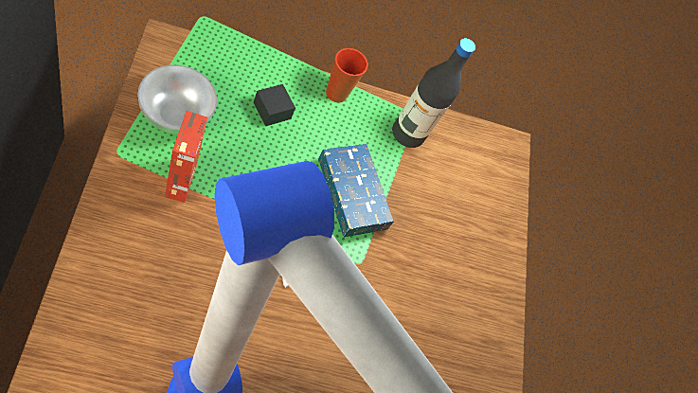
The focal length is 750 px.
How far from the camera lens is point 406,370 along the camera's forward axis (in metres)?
0.702

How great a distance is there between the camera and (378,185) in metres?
1.486

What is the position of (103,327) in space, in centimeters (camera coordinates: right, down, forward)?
(-41.3, 22.0, 124.5)

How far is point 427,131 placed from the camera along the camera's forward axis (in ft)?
5.086

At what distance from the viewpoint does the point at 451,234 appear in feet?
5.023

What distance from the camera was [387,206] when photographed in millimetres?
1469

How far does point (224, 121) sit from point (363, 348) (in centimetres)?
89.7

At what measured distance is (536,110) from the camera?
8.504 feet

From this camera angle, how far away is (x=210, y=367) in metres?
0.993

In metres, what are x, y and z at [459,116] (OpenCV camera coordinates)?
(0.247, -0.180, 1.682)

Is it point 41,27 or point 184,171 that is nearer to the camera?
point 184,171

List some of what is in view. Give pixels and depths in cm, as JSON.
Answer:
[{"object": "block", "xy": [274, 104], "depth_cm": 149.9}, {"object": "bowl", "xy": [175, 97], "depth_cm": 148.5}, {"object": "bottle", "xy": [432, 98], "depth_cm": 145.2}, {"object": "box", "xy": [185, 155], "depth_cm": 124.7}]

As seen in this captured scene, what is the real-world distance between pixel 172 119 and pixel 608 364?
58.25 inches

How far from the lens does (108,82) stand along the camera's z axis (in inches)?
84.98

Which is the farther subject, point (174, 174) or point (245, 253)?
point (174, 174)

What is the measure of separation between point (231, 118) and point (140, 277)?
0.385 meters

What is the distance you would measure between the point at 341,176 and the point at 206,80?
324 mm
